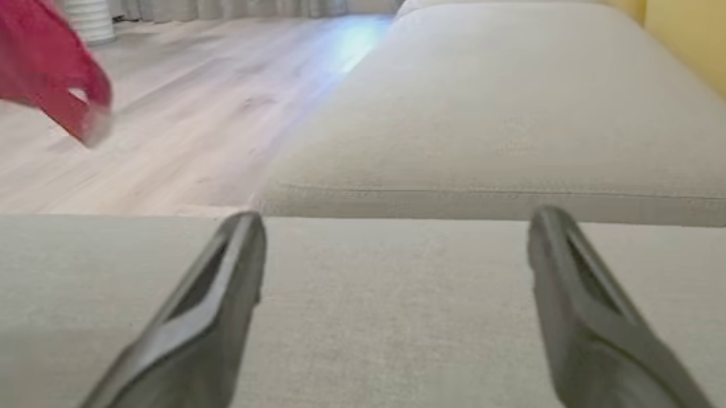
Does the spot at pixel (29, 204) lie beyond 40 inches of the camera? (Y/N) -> Y
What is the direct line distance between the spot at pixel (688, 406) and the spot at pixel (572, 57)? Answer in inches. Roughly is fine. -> 38 inches
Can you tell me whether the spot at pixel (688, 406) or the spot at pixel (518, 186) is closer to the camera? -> the spot at pixel (688, 406)
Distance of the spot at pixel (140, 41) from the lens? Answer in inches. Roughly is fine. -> 132 inches
